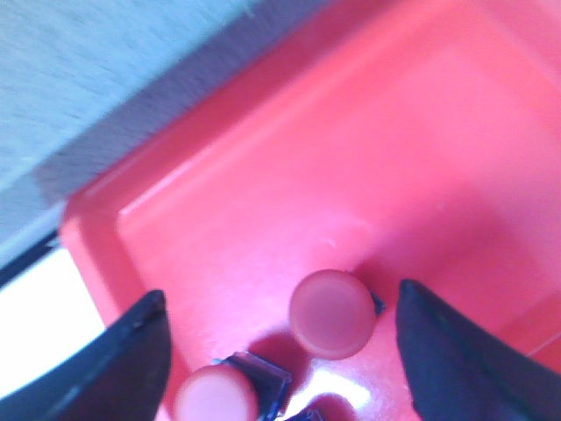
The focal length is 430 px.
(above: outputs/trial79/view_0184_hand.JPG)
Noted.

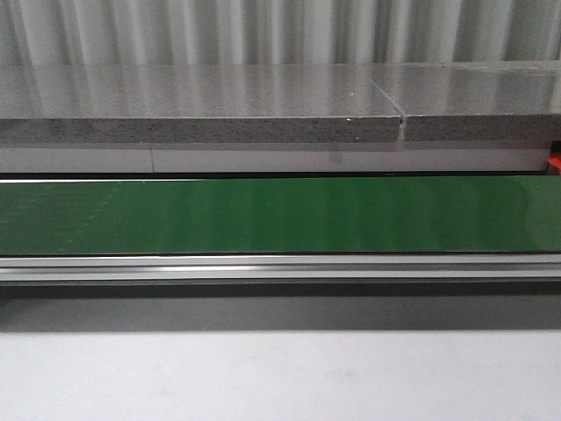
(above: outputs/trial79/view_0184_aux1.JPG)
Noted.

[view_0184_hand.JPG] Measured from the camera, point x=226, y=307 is 27 centimeters away.
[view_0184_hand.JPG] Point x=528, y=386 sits 7 centimeters from the camera.
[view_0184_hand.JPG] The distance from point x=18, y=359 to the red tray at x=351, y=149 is 27 centimeters.
